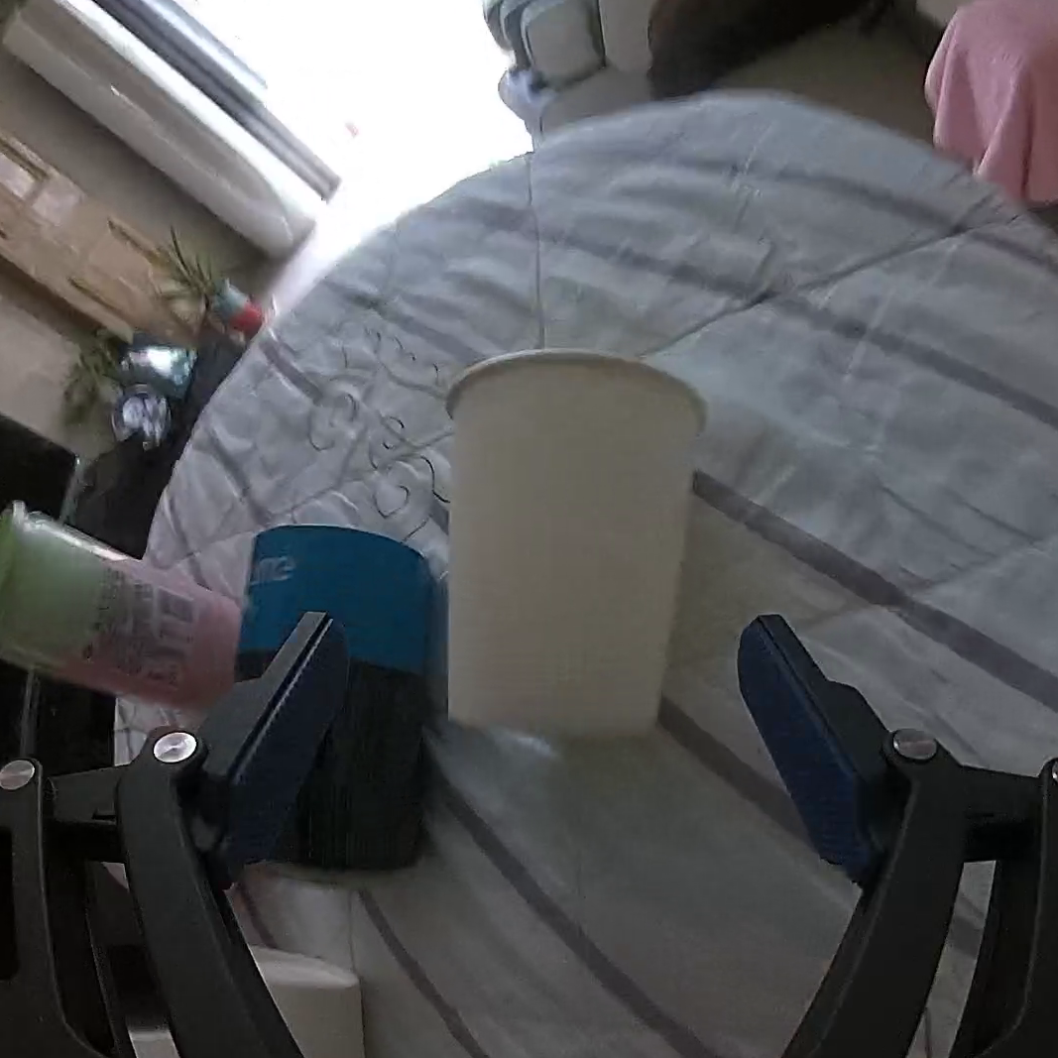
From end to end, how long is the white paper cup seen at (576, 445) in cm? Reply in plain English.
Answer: Probably 8.9 centimetres.
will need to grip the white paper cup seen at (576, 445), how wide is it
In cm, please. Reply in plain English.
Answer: Around 5.9 centimetres, I'd say.
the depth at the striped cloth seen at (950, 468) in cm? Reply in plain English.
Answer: Depth: 13.8 centimetres.
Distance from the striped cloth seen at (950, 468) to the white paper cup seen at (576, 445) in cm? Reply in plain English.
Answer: Somewhere around 10.2 centimetres.
